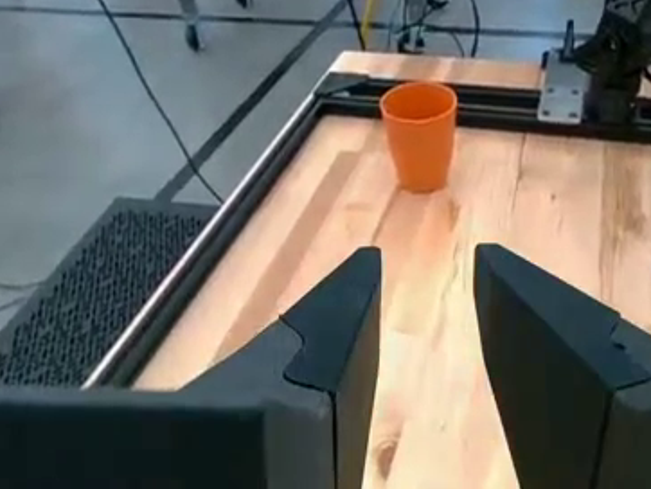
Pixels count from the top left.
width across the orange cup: 6.8 cm
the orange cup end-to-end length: 11.7 cm
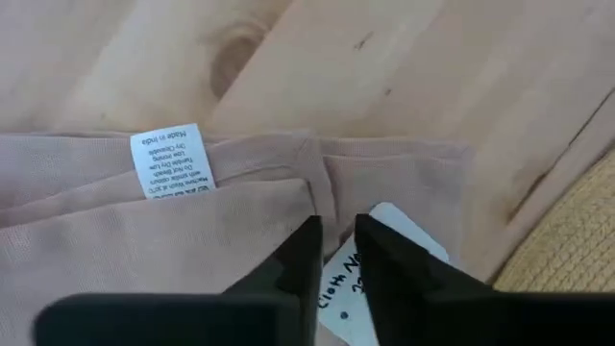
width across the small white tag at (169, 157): 2.6 cm
